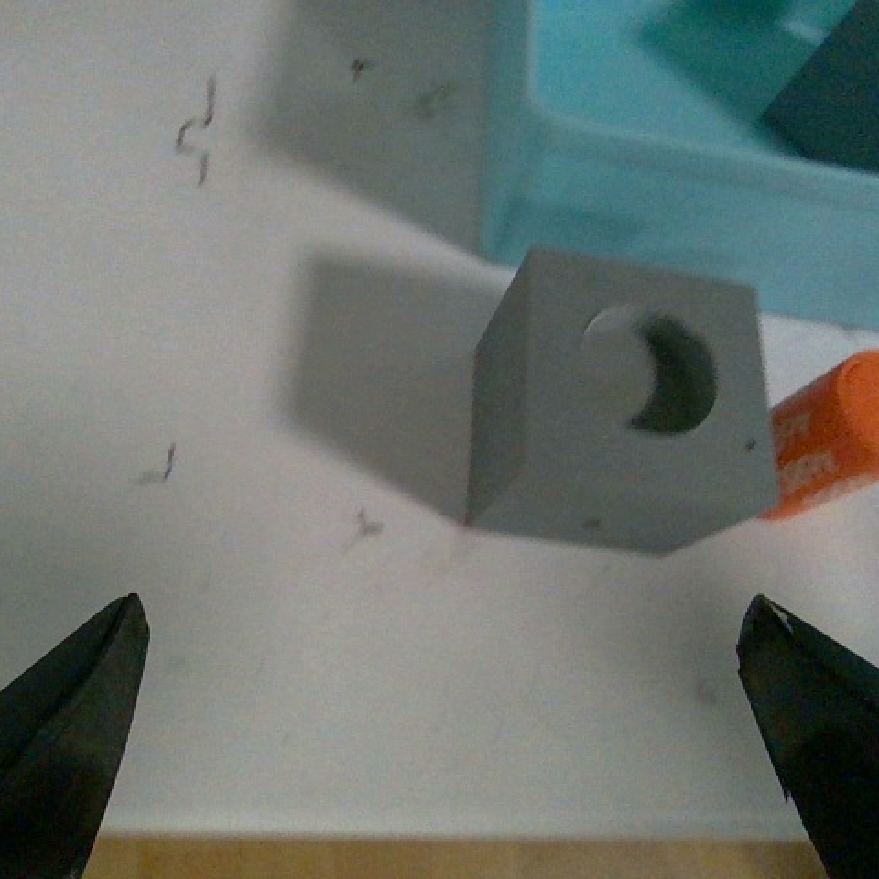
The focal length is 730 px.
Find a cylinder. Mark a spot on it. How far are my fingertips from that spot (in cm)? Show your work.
Where the fingertips would meet: at (425, 604), depth ~ 10.2 cm
Cylinder: at (852, 433), depth ~ 26.6 cm
Ahead = object depth - fingertip depth = 26.6 - 10.2 = 16.4 cm
Right of the fingertips ~ 17.1 cm
Down from the fingertips ~ -2.8 cm
Distance = sqrt(ahead**2 + right**2 + down**2) = sqrt(16.4**2 + 17.1**2 + (-2.8)**2) = 23.9 cm
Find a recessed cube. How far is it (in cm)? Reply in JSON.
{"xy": [619, 401], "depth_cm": 26.7}
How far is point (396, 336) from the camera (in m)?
0.348
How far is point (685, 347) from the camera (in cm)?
27.2
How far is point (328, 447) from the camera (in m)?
0.323
